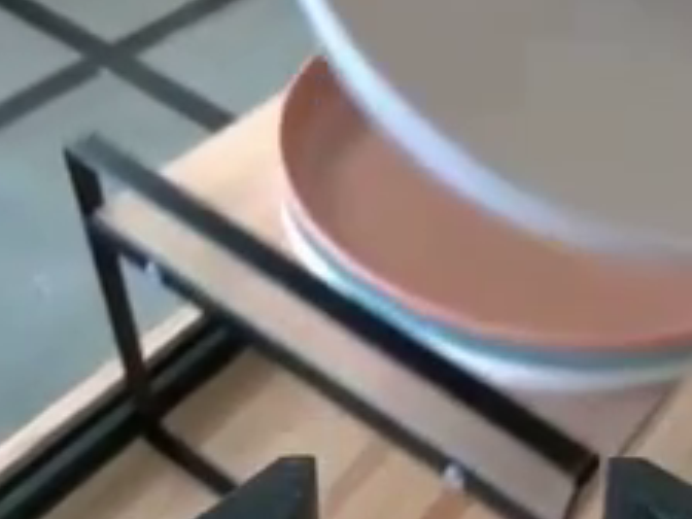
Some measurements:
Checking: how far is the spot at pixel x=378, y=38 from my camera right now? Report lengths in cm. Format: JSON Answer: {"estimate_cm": 23.2}
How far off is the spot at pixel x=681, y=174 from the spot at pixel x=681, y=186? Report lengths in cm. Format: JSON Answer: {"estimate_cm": 0.6}
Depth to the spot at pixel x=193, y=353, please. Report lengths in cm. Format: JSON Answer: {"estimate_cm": 48.6}
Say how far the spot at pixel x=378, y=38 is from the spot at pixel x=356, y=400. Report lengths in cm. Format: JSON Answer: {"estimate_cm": 11.9}
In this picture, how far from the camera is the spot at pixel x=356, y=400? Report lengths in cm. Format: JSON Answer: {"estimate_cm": 30.6}
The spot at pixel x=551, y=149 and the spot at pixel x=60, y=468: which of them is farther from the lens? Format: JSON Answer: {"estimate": "spot at pixel x=60, y=468"}
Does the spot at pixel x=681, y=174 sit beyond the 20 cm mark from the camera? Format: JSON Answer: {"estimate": true}
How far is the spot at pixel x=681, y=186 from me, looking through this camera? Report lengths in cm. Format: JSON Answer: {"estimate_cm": 24.2}
